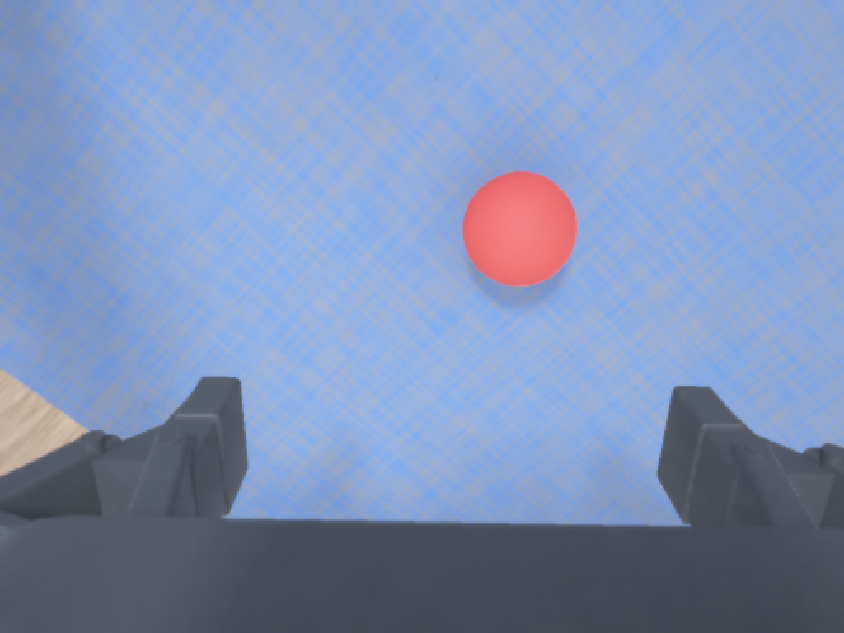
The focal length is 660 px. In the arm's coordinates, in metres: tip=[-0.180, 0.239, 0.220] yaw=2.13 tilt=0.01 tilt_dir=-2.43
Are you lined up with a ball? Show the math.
Ball: at (520, 228)
Where the gripper would land: (441, 274)
Offset right in the picture ~ 0.025 m
Offset up in the picture ~ 0.031 m
Picture right, in the arm's axes = (cos(yaw), sin(yaw)) = (cos(2.13), sin(2.13)) = (-0.531, 0.848)
Picture up, in the arm's axes = (-sin(yaw), cos(yaw)) = (-0.848, -0.531)
Move = offset right * picture right + offset up * picture up = 0.025 * (-0.531, 0.848) + 0.031 * (-0.848, -0.531) = (-0.040, 0.005) m
Target = tip + move = (-0.180, 0.239) + (-0.040, 0.005) = (-0.220, 0.244) m
Length of the move = sqrt((-0.040)**2 + 0.005**2) = 0.040 m
Lined up (within 0.02 m)? 0.040 >= 0.02, so no
